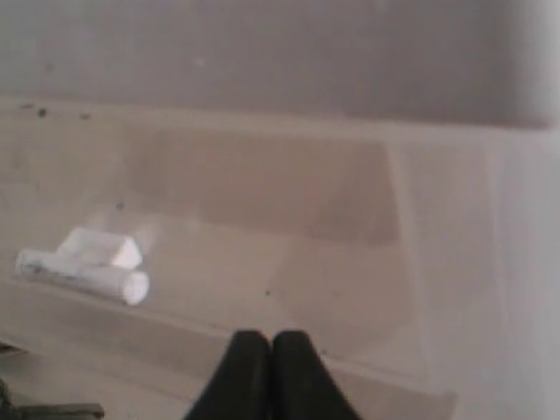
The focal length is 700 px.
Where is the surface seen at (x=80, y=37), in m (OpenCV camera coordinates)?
(-0.025, -0.021, 0.087)

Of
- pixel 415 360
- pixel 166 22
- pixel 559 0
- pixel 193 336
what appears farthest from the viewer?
pixel 193 336

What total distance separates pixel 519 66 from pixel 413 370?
0.254ft

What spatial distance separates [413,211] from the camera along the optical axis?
93 mm

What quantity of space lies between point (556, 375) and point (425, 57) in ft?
0.201

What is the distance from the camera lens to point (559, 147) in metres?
0.073

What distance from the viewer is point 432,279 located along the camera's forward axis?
102 mm

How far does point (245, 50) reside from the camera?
74 mm

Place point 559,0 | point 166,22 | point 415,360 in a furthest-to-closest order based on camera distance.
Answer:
point 415,360 > point 166,22 > point 559,0

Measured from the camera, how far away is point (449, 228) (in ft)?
0.301

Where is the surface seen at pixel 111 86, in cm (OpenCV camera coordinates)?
(-2.1, -1.6, 8.9)

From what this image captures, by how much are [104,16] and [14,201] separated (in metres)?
0.075

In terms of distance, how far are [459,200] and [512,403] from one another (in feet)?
0.139

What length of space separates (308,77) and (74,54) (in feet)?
0.114

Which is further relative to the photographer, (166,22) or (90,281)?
(90,281)

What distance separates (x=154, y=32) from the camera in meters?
0.080

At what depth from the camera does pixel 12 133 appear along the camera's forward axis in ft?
0.423

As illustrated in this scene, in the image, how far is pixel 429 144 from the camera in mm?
80

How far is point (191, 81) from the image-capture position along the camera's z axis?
0.081 m

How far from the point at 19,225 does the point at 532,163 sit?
0.373ft

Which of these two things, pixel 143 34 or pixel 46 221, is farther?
pixel 46 221

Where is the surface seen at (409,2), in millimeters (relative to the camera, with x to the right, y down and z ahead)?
(11, -18, 61)

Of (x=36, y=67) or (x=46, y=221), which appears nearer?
(x=36, y=67)
